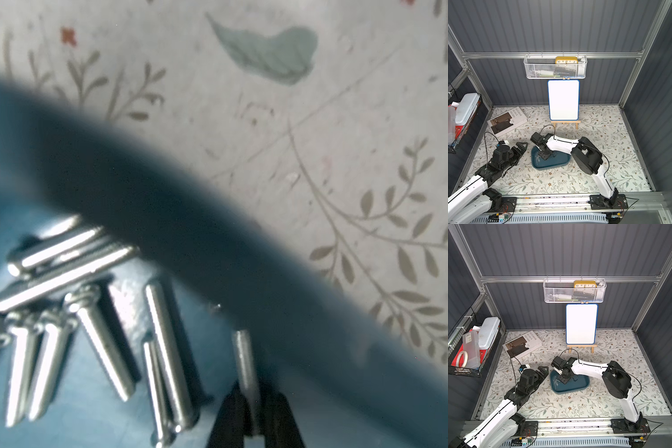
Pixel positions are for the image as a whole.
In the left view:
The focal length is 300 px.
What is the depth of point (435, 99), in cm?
8.5
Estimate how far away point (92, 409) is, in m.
0.092
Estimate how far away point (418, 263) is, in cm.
9.6
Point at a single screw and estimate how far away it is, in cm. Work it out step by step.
Position in the image: (244, 362)
Endpoints: (239, 330), (258, 436)
Apparent size = √((258 - 239)² + (436 - 330)²) = 108 px
Actual size ≈ 3.4 cm
Depth = focal length × actual size / apparent size = 300 × 3.4 / 108 = 9.4 cm
